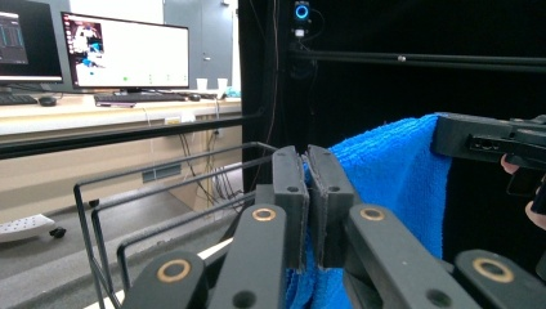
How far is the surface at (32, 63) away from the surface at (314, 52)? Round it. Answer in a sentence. The surface at (314, 52) lies at a distance from the surface at (32, 63) of about 1.3 metres.
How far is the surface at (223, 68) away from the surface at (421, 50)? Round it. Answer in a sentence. The surface at (421, 50) lies at a distance from the surface at (223, 68) of about 4.5 metres.
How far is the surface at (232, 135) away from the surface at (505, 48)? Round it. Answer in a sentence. The surface at (505, 48) lies at a distance from the surface at (232, 135) of about 1.3 metres.
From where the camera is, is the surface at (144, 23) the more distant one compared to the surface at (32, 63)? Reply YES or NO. YES
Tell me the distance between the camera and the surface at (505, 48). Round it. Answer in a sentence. In camera coordinates, the surface at (505, 48) has a depth of 0.9 metres.
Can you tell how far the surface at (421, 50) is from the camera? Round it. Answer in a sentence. In camera coordinates, the surface at (421, 50) has a depth of 1.0 metres.
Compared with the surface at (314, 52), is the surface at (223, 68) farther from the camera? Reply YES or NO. YES
